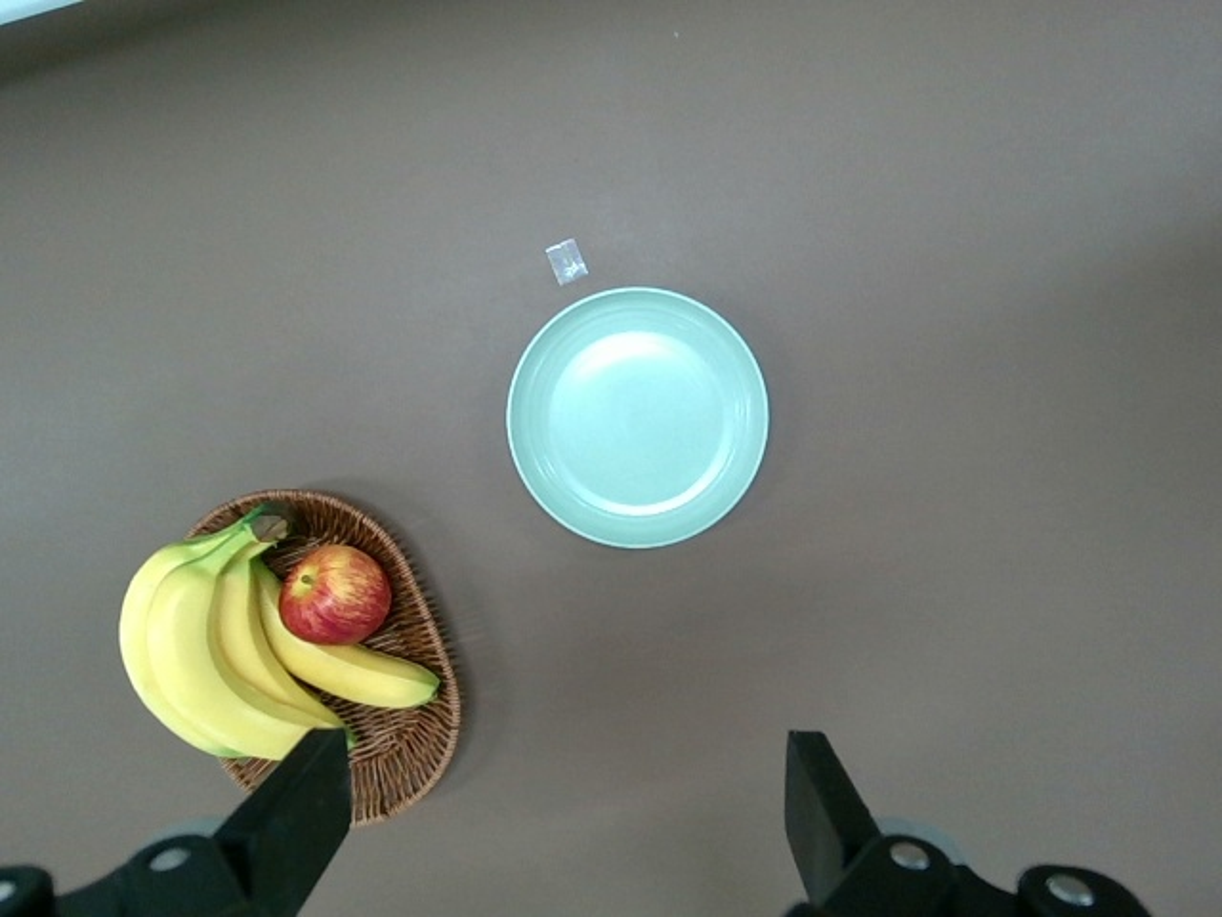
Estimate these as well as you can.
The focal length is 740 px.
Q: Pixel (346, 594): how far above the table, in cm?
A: 6.8
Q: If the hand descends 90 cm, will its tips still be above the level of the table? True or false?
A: False
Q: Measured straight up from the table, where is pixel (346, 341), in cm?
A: 0.0
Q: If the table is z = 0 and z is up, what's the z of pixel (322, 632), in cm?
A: 7.1
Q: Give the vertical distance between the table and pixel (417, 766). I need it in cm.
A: 2.3
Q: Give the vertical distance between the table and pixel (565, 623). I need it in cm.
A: 0.0
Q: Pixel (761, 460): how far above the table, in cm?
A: 2.4
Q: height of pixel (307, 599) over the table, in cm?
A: 7.1
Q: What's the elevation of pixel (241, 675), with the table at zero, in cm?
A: 8.3
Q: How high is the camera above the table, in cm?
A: 58.5
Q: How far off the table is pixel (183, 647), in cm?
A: 11.2
